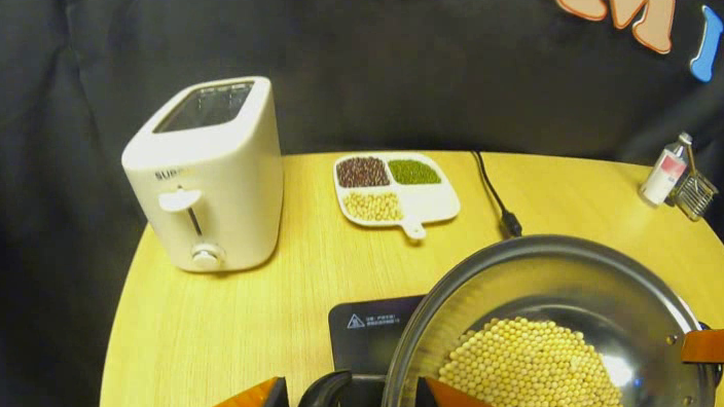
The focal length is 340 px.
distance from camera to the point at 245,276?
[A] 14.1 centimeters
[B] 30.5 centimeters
[B]

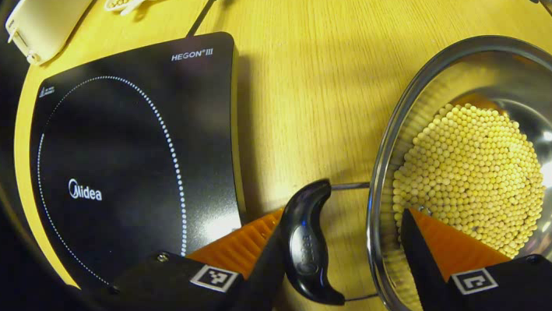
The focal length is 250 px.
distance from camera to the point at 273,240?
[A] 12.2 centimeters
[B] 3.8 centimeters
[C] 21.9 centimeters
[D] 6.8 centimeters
[A]

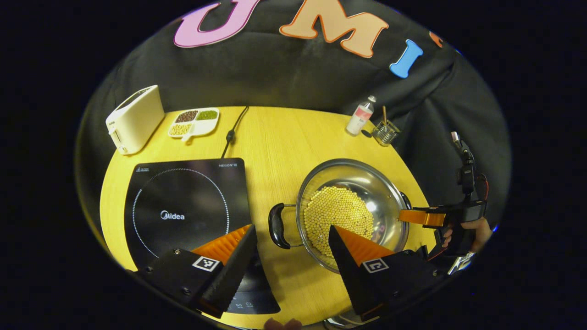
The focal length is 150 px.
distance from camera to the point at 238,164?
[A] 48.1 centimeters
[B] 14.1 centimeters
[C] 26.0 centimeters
[C]

